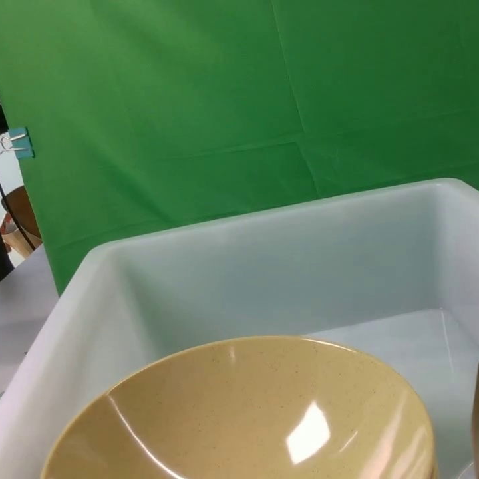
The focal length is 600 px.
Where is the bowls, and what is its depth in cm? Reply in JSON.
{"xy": [247, 412], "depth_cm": 43.3}
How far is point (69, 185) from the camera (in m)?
0.68
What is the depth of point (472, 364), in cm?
58.2
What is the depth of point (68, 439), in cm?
36.5
